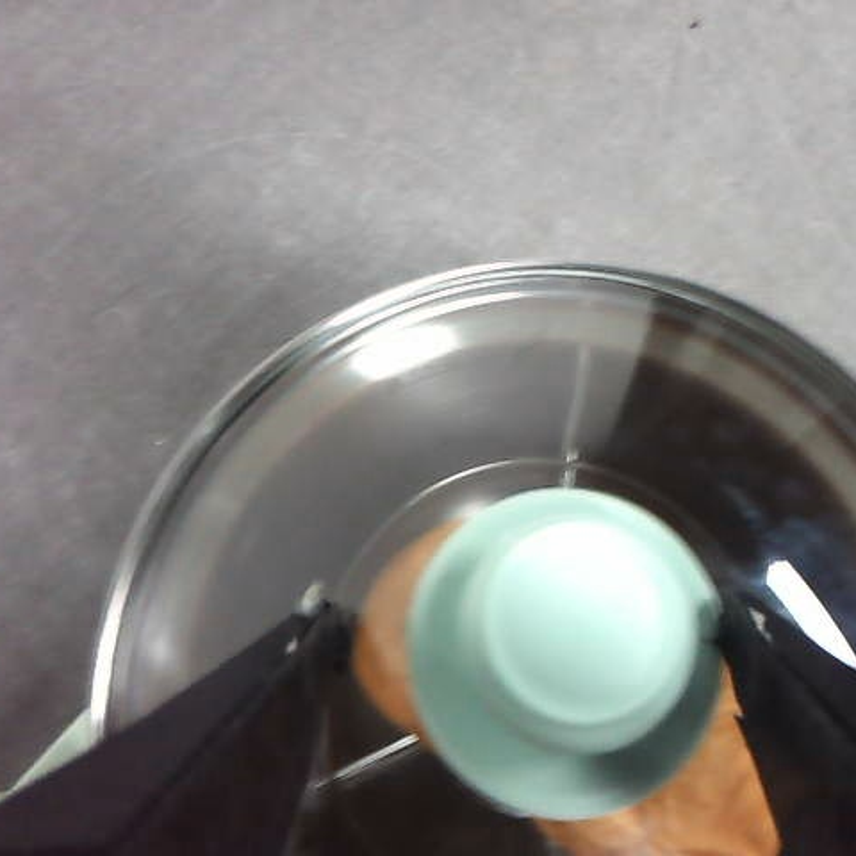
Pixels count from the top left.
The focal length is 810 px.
how far away is the knob located at (x=564, y=625) from the camera in this shot Answer: 107 mm
How distant is the orange-brown potato located at (x=386, y=616) from the knob located at (x=564, y=625)? Answer: 70 mm
Depth to the orange-brown potato located at (x=386, y=616), please. Answer: 167 mm
